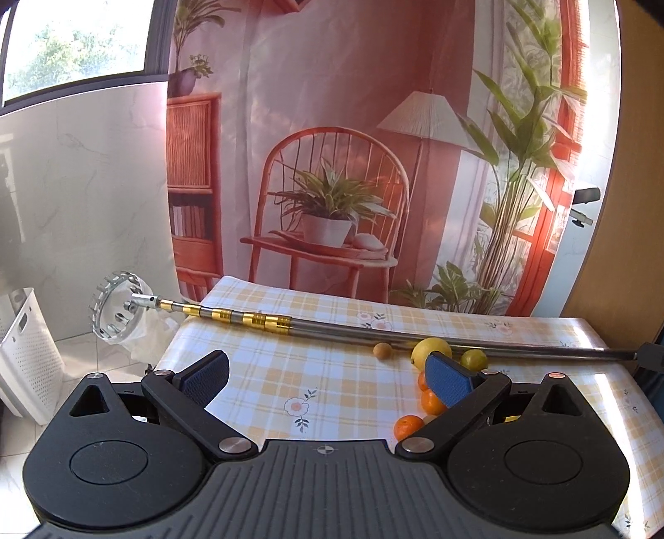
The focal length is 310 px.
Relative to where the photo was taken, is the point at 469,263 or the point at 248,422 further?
the point at 469,263

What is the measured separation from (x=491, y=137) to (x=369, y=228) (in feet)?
1.385

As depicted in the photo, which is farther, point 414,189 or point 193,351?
point 414,189

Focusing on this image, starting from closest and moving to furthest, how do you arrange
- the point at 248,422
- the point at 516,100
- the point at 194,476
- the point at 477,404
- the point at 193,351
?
the point at 194,476 < the point at 477,404 < the point at 248,422 < the point at 193,351 < the point at 516,100

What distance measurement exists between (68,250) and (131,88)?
2.174 feet

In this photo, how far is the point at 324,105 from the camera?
69.6cm

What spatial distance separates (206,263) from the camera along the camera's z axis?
3.169ft

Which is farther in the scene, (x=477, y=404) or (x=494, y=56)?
(x=494, y=56)

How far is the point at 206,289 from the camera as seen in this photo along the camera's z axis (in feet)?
3.344

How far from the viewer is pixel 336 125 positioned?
71.7 cm

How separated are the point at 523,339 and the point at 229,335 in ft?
1.828

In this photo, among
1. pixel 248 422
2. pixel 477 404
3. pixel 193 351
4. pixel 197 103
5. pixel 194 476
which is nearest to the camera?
pixel 194 476

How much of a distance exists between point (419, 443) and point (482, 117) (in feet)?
2.692

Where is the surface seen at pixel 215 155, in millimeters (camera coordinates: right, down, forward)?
(-314, -353, 796)

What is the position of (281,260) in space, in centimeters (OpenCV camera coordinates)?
(-13.4, -5.9, 93.3)

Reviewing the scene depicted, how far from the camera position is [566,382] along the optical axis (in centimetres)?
7.5

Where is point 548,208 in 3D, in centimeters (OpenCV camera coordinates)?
(63.6, -20.3, 70.2)

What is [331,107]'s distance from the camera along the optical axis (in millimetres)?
695

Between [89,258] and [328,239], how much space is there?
96.8 cm

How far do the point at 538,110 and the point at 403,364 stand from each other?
740 millimetres

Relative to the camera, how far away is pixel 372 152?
29.00 inches

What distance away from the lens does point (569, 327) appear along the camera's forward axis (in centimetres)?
57.1

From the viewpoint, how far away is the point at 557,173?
25.59 inches
